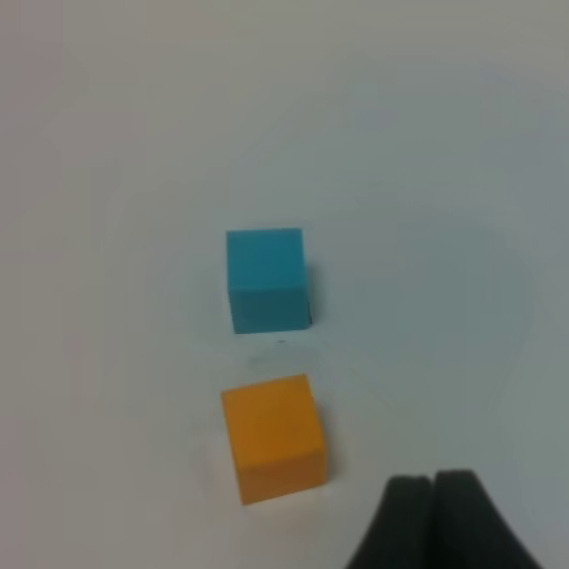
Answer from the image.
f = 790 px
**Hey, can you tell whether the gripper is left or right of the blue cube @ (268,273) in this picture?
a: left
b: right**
b

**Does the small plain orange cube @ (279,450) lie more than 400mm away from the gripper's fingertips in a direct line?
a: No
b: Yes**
a

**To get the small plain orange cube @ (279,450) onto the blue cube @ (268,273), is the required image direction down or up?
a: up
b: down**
a

